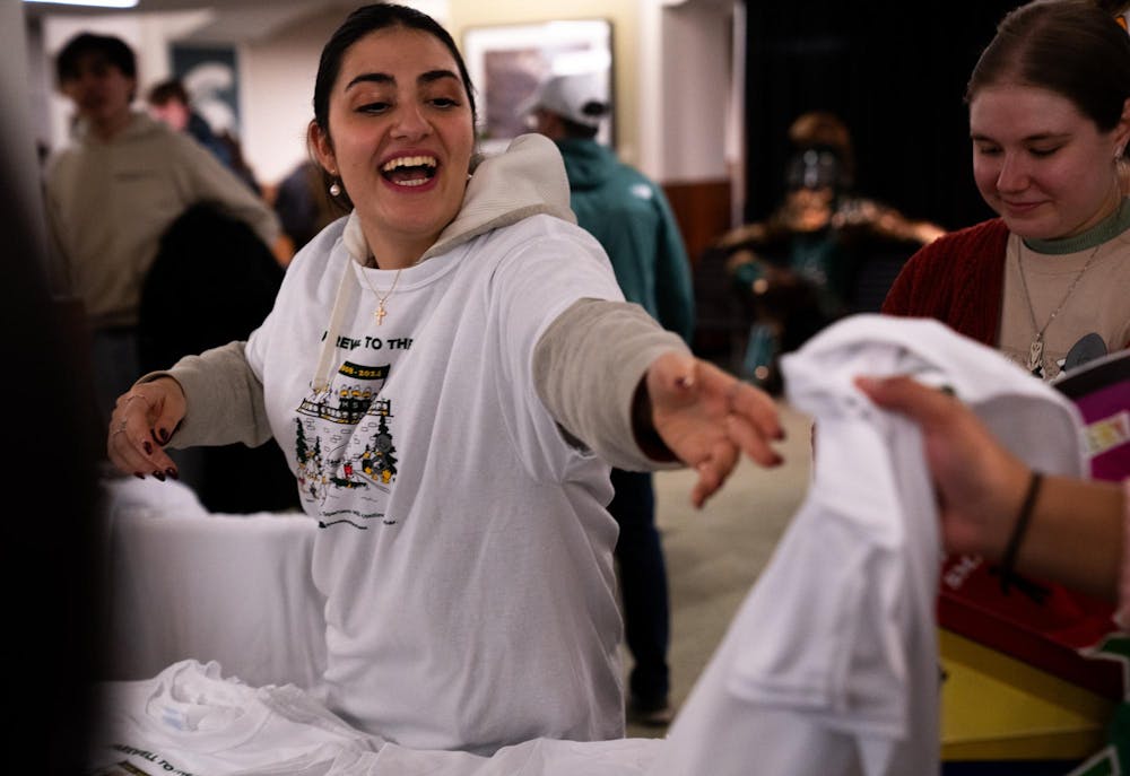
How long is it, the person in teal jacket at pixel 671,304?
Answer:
I'd put the person in teal jacket at pixel 671,304 at 1.75 m.
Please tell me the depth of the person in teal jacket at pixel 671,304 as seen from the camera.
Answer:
About 5.17 m.
